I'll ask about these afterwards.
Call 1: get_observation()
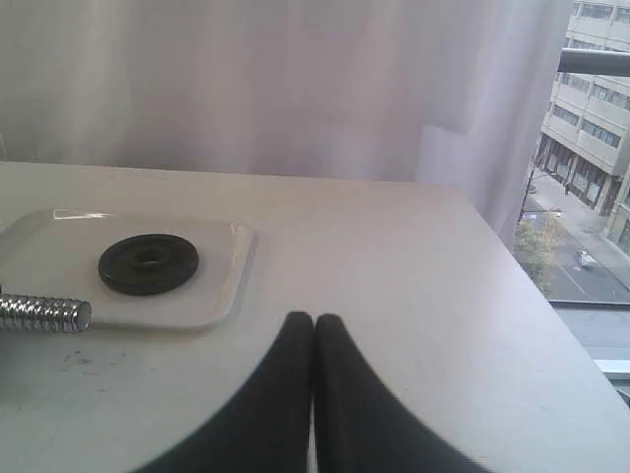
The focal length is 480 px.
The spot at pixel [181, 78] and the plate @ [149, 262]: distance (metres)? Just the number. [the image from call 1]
0.359
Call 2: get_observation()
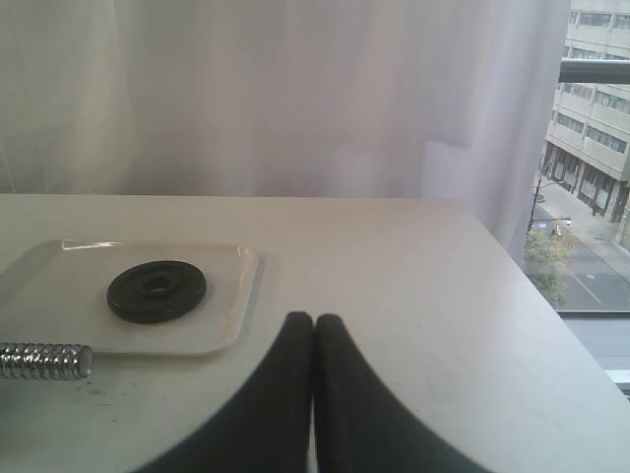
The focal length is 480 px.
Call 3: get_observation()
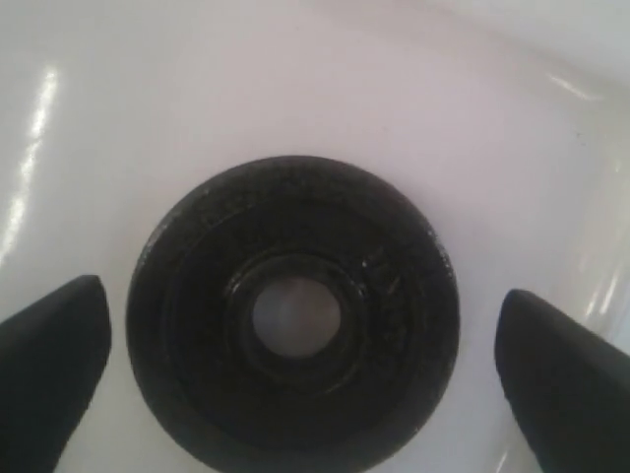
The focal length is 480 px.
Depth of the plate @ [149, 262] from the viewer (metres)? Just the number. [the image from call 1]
0.484
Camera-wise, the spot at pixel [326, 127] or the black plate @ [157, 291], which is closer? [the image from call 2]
black plate @ [157, 291]
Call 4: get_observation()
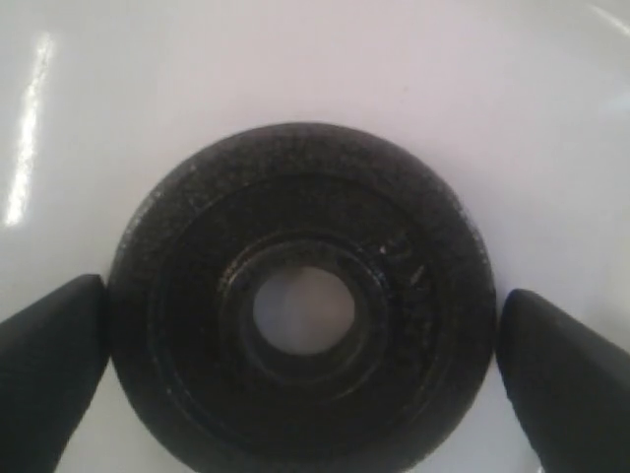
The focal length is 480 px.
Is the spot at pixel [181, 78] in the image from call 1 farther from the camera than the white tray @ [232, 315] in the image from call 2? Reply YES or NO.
YES
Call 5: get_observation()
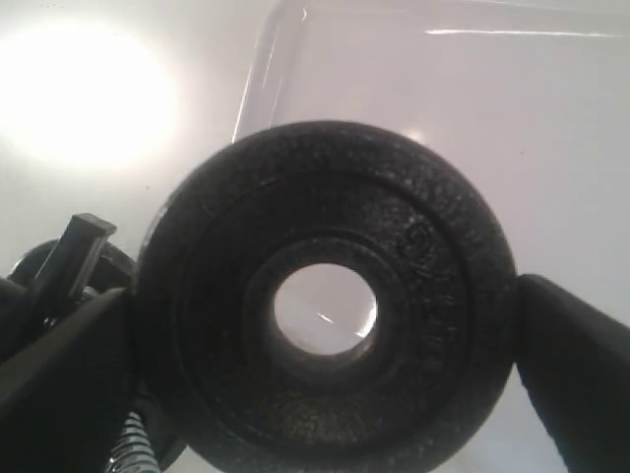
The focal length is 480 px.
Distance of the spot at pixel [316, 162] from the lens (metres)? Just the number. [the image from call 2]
0.795
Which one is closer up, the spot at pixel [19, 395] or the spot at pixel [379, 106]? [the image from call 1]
spot at pixel [19, 395]
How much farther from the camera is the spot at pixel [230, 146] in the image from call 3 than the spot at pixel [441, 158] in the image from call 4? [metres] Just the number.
0.031
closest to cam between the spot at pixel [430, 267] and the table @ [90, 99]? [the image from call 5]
spot at pixel [430, 267]
